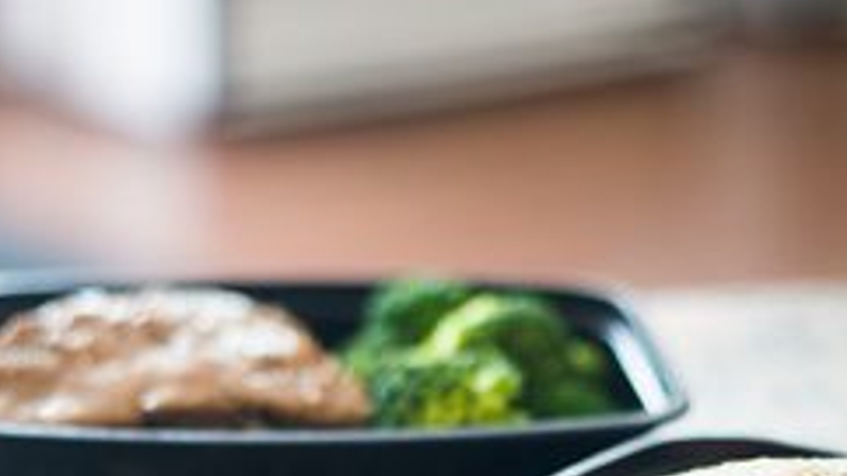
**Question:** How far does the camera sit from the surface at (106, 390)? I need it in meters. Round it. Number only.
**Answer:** 1.08

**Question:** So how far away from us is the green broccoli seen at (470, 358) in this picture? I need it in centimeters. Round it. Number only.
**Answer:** 110

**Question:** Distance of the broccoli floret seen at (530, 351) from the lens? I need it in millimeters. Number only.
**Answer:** 1121

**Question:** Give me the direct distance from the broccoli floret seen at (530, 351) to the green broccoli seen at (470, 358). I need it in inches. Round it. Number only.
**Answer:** 1

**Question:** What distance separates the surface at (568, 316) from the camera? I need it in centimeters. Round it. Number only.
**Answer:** 117

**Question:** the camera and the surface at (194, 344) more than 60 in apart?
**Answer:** Nope.

